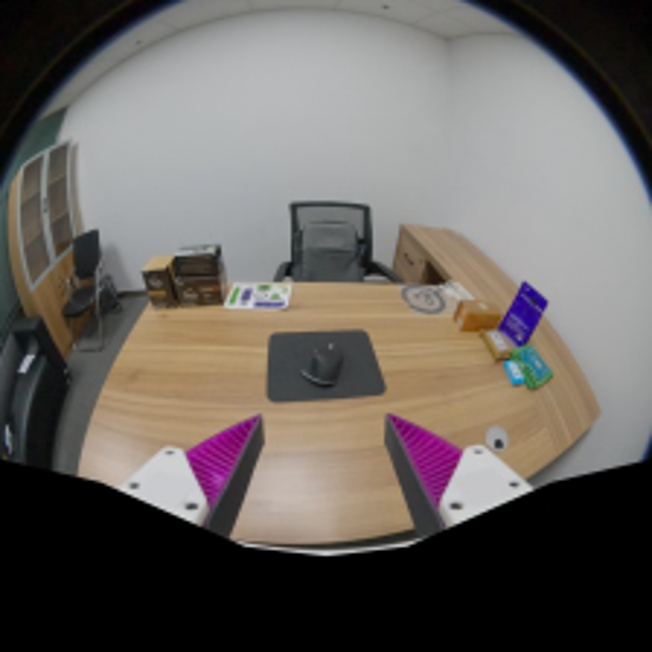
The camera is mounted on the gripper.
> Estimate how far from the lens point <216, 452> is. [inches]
It's 4.1 inches away.
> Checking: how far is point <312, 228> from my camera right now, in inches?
About 43.9 inches from the camera.
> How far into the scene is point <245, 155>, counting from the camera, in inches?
54.8 inches, roughly.
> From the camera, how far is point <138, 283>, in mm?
It's about 1883 millimetres away.
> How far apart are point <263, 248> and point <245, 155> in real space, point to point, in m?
About 0.743 metres, straight-line.
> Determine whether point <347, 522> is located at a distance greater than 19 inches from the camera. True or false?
false
